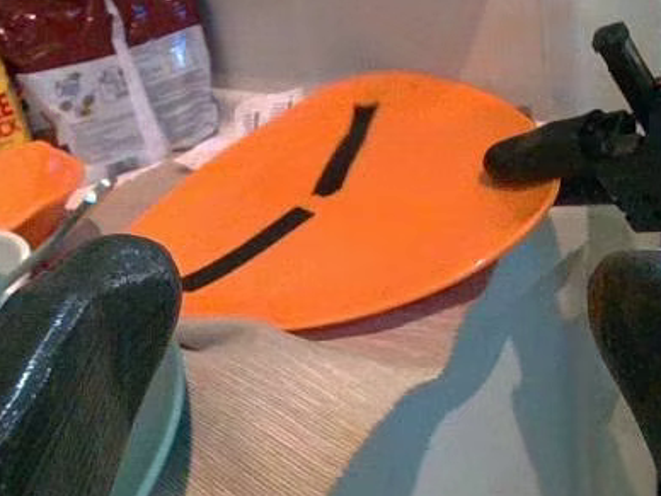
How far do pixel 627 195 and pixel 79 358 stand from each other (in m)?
0.282

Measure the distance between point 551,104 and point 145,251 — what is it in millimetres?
336

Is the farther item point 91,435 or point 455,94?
point 455,94

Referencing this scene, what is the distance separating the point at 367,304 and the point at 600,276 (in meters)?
0.191

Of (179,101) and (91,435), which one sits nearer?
(91,435)

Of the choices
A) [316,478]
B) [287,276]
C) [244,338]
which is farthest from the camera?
[287,276]

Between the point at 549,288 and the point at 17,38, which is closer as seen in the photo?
the point at 549,288

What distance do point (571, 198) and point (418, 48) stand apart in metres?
0.157

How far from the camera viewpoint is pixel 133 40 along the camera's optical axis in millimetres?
571

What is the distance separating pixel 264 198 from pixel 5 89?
0.267 metres

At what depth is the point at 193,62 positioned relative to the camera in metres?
0.605

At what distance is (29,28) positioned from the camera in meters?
0.535

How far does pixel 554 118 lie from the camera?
0.385 m

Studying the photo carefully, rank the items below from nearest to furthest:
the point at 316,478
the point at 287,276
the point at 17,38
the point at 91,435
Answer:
the point at 91,435, the point at 316,478, the point at 287,276, the point at 17,38

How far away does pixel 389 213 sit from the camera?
1.193 ft

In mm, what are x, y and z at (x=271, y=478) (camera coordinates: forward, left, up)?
(214, 18, -69)

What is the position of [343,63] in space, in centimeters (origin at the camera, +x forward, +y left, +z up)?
(50.2, -1.0, 13.5)

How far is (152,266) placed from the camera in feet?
0.297

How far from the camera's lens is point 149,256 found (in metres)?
0.091

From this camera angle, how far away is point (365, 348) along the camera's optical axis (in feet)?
0.888

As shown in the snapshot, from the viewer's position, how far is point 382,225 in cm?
35.6

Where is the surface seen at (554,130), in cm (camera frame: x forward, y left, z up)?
(33.1, -10.8, 5.7)

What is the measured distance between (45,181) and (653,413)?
415 mm
